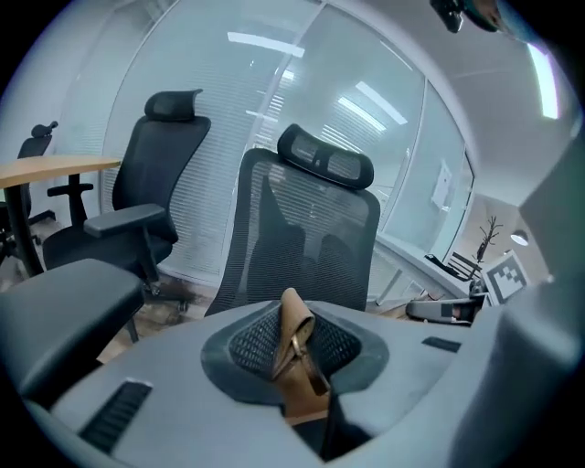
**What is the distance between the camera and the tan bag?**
9 cm

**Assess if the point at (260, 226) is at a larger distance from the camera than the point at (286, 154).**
No

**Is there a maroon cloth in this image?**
No

